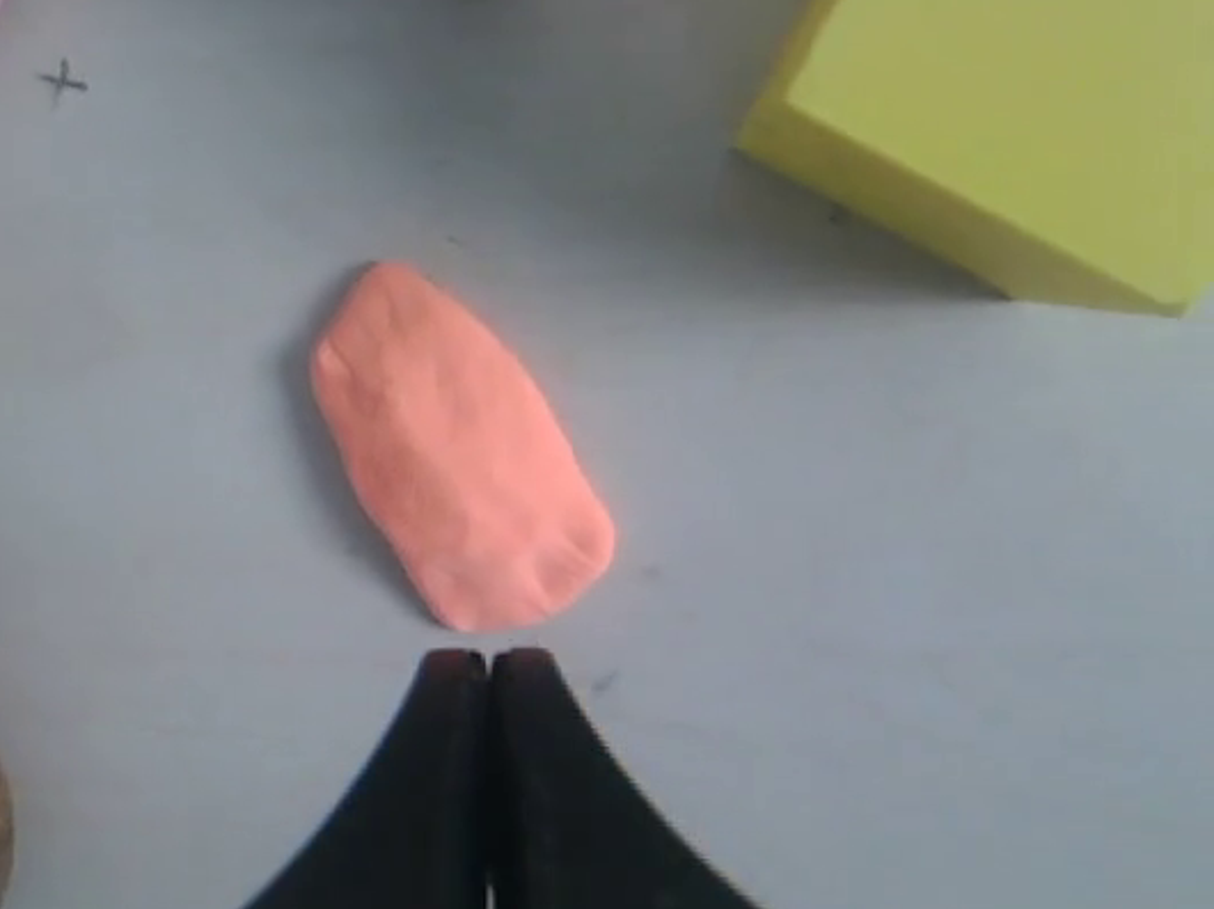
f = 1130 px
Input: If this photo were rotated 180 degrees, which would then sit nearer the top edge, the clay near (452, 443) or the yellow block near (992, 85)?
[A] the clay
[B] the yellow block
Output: [A] the clay
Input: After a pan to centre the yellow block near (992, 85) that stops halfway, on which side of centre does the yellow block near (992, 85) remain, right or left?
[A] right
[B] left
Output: [A] right
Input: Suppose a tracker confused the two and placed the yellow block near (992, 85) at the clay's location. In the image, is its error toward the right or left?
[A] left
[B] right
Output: [A] left
